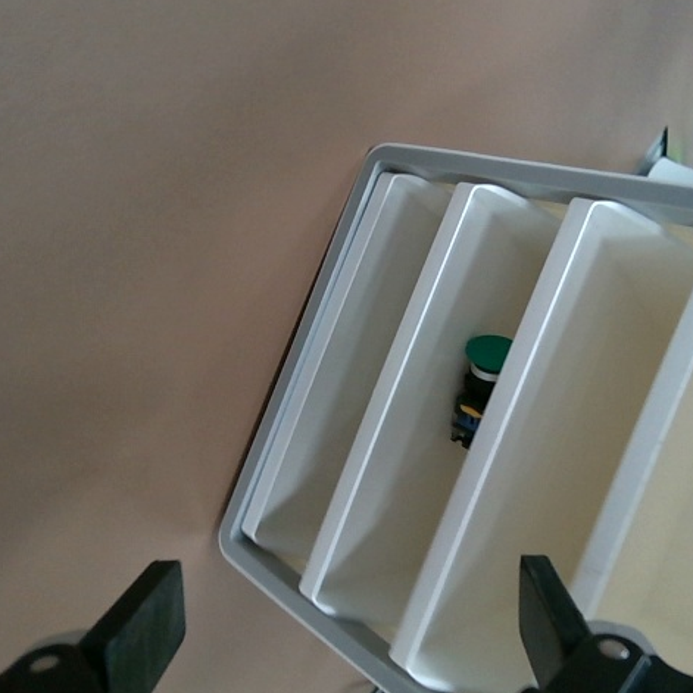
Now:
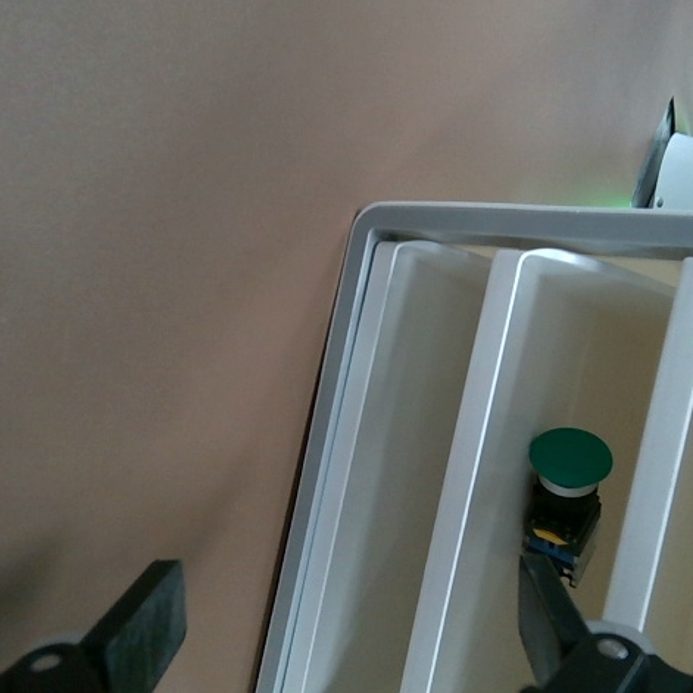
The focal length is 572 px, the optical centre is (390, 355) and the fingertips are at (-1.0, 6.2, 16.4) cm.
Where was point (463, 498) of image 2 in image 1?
[399, 363]
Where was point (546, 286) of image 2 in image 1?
[496, 222]
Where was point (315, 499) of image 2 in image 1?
[301, 356]
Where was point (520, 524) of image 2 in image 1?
[451, 404]
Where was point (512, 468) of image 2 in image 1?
[450, 357]
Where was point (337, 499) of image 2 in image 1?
[317, 358]
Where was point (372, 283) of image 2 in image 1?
[372, 201]
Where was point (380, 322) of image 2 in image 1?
[371, 232]
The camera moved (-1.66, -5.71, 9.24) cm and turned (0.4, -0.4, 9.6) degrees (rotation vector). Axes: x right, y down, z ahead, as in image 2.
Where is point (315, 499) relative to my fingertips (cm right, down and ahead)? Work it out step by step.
Same point in image 1: (301, 356)
Lens distortion: small
Corrected for the turn = (301, 356) rotated by (-0.4, 0.4, -9.6) degrees = (307, 374)
Disparity in y = 374 − 499 = -125 px
Pixels from centre = 374 − 355 = 19 px
Depth = (focal length × move down − pixels from centre × move ahead) / disparity = (572 × (-5.71) − 19 × 9.24) / (-125) = (-3266.12 − 175.56) / (-125) = -3441.68 / (-125) = 27.5 cm
Right of the camera = (x − centre x) × depth / focal length = (315 − 390) × 27.5 / 572 = -3.6 cm
Down from the camera = (y − centre y) × depth / focal length = (499 − 355) × 27.5 / 572 = 6.9 cm
From the fingertips = (right, down, depth) − fingertips = (-3.6, 6.9, 27.5) − (-1.0, 6.2, 16.4) = (-2.6, 0.7, 11.1) cm
Would the fingertips close on that exact spot? no
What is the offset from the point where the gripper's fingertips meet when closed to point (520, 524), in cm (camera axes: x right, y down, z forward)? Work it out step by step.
Same point in image 1: (451, 404)
Lens distortion: small
Corrected for the turn = (451, 404) rotated by (-0.4, 0.4, -9.6) degrees = (463, 397)
Disparity in y = 397 − 524 = -127 px
Pixels from centre = 397 − 355 = 42 px
Depth = (focal length × move down − pixels from centre × move ahead) / disparity = (572 × (-5.71) − 42 × 9.24) / (-127) = (-3266.12 − 388.08) / (-127) = -3654.2 / (-127) = 28.8 cm
Right of the camera = (x − centre x) × depth / focal length = (520 − 390) × 28.8 / 572 = 6.5 cm
Down from the camera = (y − centre y) × depth / focal length = (524 − 355) × 28.8 / 572 = 8.5 cm
From the fingertips = (right, down, depth) − fingertips = (6.5, 8.5, 28.8) − (-1.0, 6.2, 16.4) = (7.5, 2.3, 12.4) cm
Would the fingertips close on that exact spot? no
